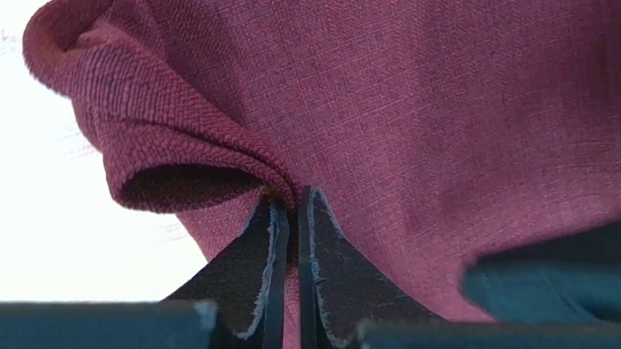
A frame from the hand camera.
I'd like the distance from the camera to the napkin at pixel x=464, y=34. Give it in inches.
Answer:
Roughly 7.6 inches.
Which has the larger depth value, the spot at pixel x=248, y=123 or the spot at pixel x=526, y=218?
Answer:
The spot at pixel x=526, y=218.
distance camera the spot at pixel x=5, y=258
Give it in inches.
Answer:
Roughly 7.3 inches.
Let me know the depth of the spot at pixel x=412, y=158. Give it in inches.
Answer:
Roughly 8.1 inches.
What's the straight distance from the spot at pixel x=412, y=158 over to the napkin at pixel x=464, y=34? Give it in inches.
Answer:
Roughly 1.9 inches.
Range to the spot at pixel x=492, y=110? Give it in inches.
Answer:
Roughly 8.2 inches.
Find the depth of the spot at pixel x=468, y=158. Give it in inches.
Answer:
Roughly 8.4 inches.
